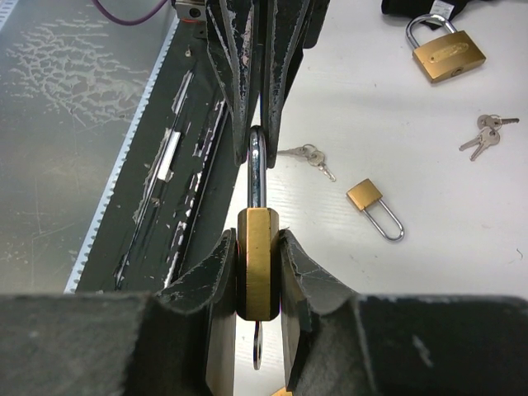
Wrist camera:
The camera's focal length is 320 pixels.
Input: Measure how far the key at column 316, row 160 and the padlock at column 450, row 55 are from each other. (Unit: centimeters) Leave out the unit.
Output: 20.6
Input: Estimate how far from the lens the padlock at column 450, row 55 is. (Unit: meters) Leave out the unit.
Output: 0.384
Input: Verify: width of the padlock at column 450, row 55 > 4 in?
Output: nope
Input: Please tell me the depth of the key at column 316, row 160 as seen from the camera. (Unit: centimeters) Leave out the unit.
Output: 38.1
